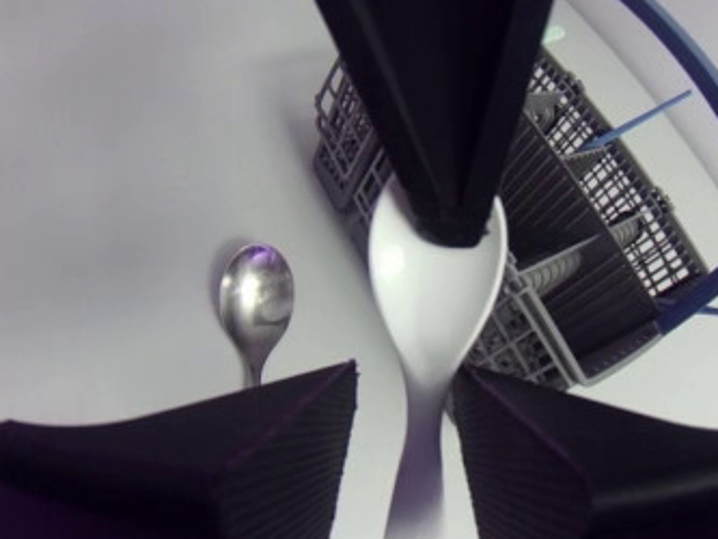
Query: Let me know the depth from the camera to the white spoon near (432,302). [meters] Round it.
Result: 0.11 meters.
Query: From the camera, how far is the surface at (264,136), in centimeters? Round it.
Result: 34 centimeters.
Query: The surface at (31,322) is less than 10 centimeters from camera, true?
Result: No.
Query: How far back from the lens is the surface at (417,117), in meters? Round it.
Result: 0.09 meters.
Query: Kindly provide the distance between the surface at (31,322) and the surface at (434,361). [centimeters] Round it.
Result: 24 centimeters.
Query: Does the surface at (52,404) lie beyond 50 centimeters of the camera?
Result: No.
